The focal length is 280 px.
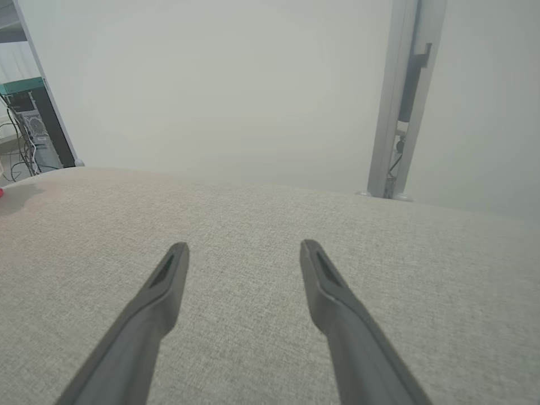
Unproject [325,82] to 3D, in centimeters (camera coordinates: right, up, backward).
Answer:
(10.0, 22.2, -54.7)

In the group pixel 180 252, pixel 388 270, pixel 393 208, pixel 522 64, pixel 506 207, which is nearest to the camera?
pixel 180 252

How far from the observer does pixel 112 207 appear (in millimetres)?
302

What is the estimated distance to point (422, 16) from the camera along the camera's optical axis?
46.3cm

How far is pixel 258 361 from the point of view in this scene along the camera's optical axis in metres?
0.14

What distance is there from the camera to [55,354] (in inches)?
5.41

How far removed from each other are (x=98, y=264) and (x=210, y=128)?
1.731 ft

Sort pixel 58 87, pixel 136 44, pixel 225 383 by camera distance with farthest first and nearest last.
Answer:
pixel 58 87 > pixel 136 44 > pixel 225 383

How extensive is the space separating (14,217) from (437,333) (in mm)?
415

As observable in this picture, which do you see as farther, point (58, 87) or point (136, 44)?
point (58, 87)

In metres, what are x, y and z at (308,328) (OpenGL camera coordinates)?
(0.021, -0.070, -0.152)

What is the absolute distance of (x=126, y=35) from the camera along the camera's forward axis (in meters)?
0.65

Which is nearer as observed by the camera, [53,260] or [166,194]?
[53,260]

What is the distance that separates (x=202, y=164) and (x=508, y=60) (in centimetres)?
61.5

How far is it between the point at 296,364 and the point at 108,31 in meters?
0.84

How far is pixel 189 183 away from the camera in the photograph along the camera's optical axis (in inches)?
14.67

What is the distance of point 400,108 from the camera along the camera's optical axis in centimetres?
53.3

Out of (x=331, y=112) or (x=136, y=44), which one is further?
(x=136, y=44)

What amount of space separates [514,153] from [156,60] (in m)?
0.73

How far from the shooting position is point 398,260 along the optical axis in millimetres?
206

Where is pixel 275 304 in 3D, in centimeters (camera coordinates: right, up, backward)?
(0.3, -6.2, -16.8)

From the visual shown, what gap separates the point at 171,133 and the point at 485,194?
0.70 metres

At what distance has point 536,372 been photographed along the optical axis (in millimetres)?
130
